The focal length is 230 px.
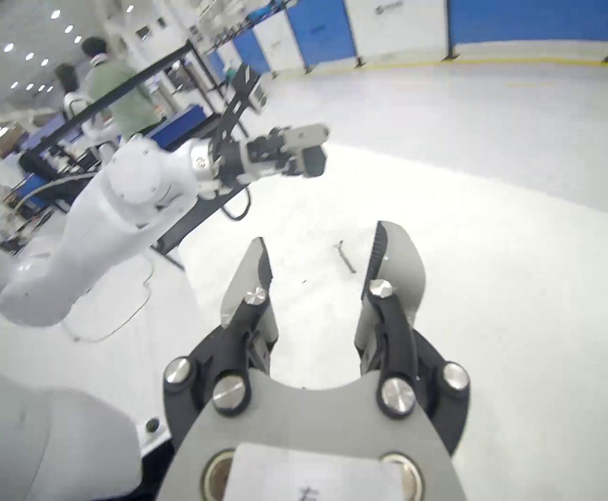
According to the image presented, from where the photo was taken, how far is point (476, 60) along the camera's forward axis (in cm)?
223.3

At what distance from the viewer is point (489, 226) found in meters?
0.367

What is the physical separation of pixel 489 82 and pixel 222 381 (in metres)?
2.892

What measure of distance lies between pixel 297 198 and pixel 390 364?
594 millimetres

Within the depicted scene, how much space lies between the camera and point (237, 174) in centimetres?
30.4

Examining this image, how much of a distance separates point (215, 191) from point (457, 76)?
9.689ft

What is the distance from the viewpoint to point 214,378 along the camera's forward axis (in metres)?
0.064

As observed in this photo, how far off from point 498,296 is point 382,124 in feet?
7.482

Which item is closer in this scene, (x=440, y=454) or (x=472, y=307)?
(x=440, y=454)

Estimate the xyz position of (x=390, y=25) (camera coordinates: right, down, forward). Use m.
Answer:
(1.042, -2.703, 2.731)

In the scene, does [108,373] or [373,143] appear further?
[373,143]

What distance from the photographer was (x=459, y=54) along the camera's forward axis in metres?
2.414

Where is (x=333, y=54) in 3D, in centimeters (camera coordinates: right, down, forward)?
(41.8, -293.1, 349.1)

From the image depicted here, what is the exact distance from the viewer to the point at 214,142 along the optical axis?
29.0cm

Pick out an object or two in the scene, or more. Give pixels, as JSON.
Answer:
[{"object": "straight zip tie", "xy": [346, 255]}]

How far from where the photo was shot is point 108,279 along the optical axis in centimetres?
210.5

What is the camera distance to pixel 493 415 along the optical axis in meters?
0.233
